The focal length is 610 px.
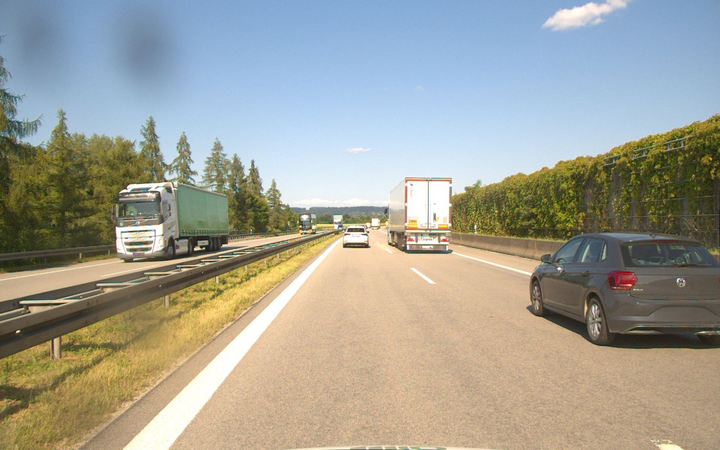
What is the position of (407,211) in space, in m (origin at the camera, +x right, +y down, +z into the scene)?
(2.22, -0.52, 32.71)

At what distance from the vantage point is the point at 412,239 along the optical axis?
32.9 m

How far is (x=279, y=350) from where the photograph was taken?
736cm

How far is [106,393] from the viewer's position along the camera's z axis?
17.5 feet

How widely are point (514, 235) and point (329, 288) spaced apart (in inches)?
830

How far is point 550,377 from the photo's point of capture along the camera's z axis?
620 centimetres

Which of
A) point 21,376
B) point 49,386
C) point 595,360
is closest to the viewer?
point 49,386

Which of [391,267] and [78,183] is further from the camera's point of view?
[78,183]

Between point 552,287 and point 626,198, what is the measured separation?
15.4m

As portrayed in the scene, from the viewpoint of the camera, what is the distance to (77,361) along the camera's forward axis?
653 cm

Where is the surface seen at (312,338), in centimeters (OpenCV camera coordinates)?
(-72, 150, 818)

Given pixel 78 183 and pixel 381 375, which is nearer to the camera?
pixel 381 375

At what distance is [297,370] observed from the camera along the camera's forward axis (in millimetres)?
6392

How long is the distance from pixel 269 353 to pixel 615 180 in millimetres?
20928

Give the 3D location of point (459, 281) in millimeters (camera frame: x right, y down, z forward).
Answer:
(2574, 1572, 16561)

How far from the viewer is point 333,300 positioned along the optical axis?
39.8ft

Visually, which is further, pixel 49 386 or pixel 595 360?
pixel 595 360

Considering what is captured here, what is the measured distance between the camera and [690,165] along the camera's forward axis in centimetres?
1896

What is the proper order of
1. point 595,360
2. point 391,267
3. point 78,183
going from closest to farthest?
point 595,360, point 391,267, point 78,183

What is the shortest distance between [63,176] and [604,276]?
124ft

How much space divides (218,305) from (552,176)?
2365 centimetres

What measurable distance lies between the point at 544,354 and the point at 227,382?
375 cm

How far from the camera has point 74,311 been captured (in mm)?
6126
